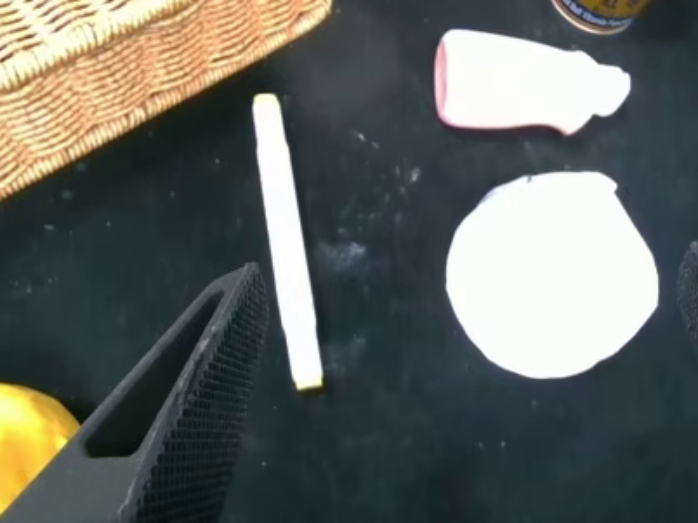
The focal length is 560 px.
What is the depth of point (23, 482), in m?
0.179
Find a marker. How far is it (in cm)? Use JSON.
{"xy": [285, 235], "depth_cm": 27.1}
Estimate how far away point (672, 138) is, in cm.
36.0
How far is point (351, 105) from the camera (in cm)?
31.2
